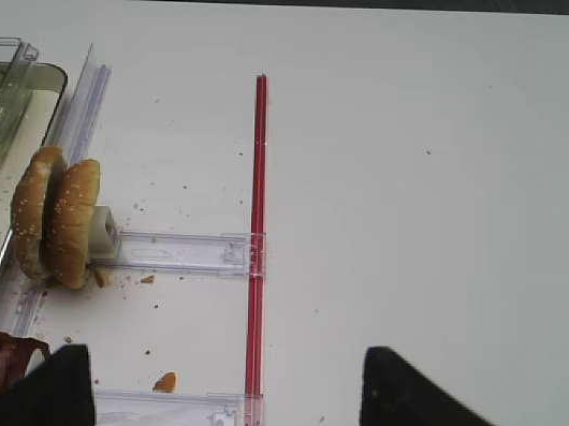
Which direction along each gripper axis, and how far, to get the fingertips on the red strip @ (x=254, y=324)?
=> right by 21 mm, down by 120 mm, forward by 228 mm
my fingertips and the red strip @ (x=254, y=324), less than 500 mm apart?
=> yes
